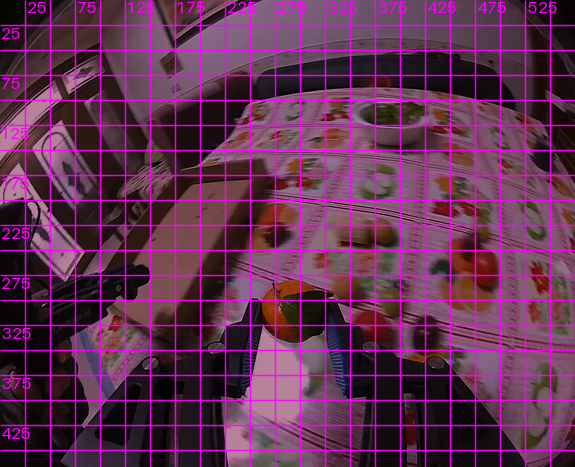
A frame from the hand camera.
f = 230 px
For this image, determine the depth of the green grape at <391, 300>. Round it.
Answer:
approximately 6 inches
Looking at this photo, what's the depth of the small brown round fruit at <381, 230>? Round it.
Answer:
approximately 8 inches
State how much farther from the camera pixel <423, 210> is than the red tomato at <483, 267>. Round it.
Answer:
approximately 4 inches
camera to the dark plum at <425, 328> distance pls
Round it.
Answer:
approximately 5 inches
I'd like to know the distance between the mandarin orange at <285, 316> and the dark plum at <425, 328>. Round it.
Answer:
approximately 4 inches
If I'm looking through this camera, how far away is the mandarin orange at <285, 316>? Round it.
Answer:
approximately 4 inches
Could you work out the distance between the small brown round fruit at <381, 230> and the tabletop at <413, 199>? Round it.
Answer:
approximately 3 inches
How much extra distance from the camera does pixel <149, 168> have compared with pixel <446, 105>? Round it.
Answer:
approximately 71 inches
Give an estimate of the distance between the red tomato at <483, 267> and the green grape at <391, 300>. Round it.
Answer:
approximately 4 inches
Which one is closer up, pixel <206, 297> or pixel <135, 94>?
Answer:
pixel <206, 297>
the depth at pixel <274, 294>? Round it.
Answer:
approximately 4 inches
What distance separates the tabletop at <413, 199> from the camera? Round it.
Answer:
approximately 10 inches
